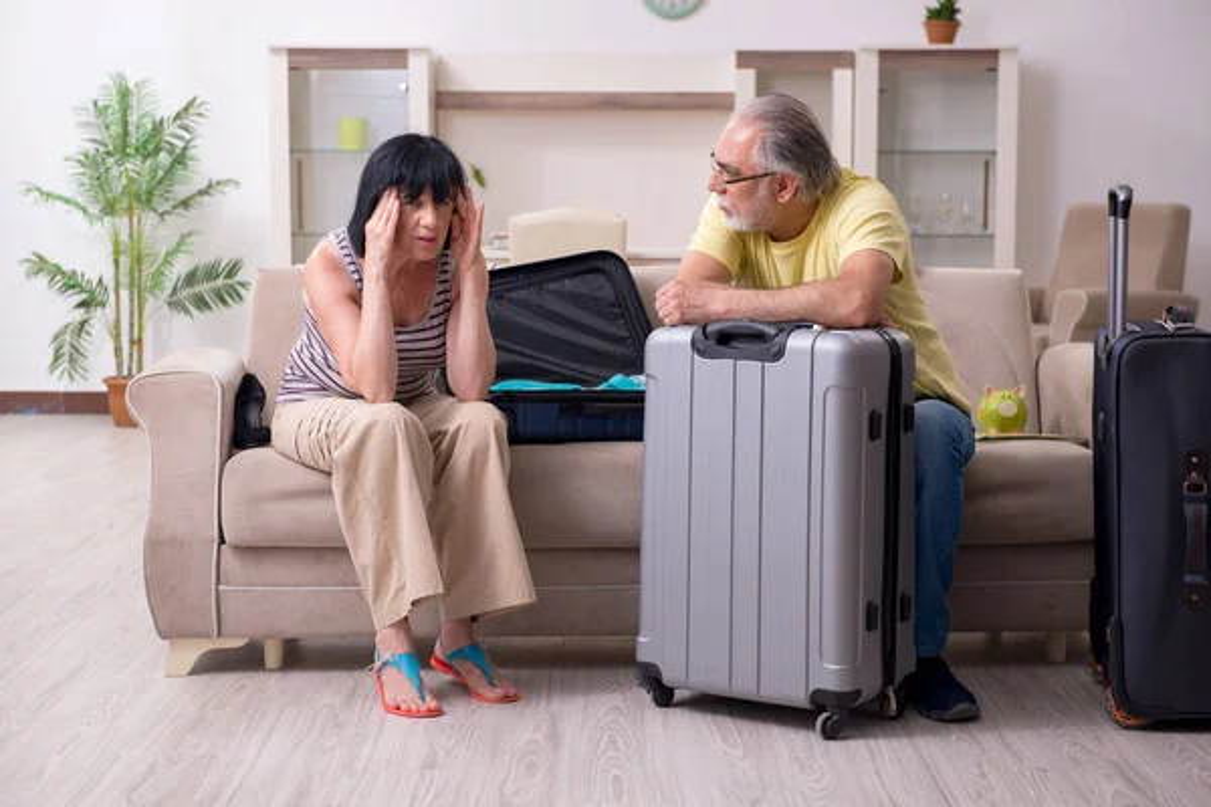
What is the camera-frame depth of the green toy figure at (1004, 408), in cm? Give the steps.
Edge pixels: (974, 411), (1027, 411)
Real size parallel to the image plane ≈ 10.1 cm
Apparent size = 1027 − 974 = 53 px
Focal length ≈ 1590 px
Distance from the camera = focal length × real size ÷ apparent size = 1590 × 10.1 ÷ 53 = 303.0 cm
